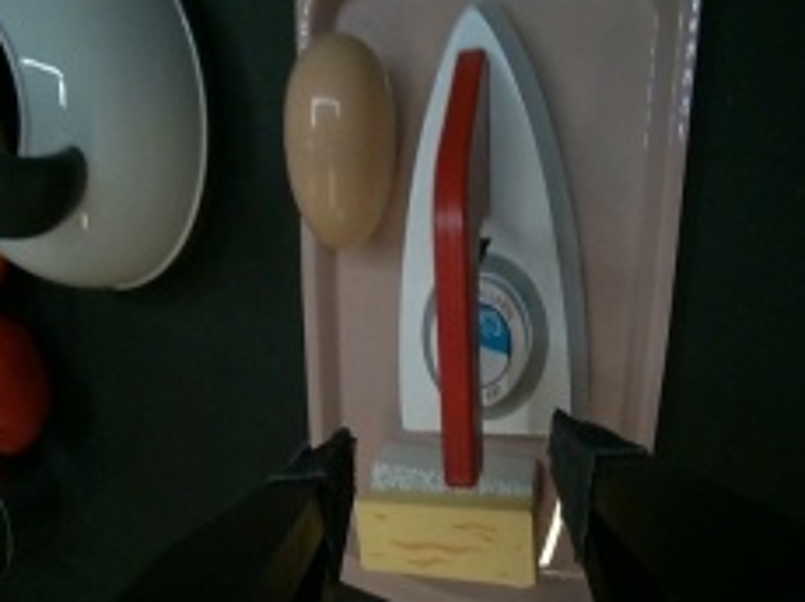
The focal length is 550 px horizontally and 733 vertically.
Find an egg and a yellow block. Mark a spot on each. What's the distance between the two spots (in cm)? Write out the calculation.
Egg: pixel (341, 131), depth ≈ 19.5 cm
Yellow block: pixel (453, 537), depth ≈ 22.2 cm
Offset in the image plane ≈ 12.1 cm
Depth offset = 22.2 − 19.5 = 2.7 cm
Distance = √(offset in the image plane² + depth offset²) = √(12.1² + 2.7²) = 12.4 cm
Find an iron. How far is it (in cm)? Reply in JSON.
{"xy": [467, 271], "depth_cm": 15.2}
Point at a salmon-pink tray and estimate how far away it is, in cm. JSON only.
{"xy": [642, 148], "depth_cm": 20.1}
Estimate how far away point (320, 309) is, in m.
0.242
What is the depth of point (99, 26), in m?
0.203
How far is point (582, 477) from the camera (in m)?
0.123
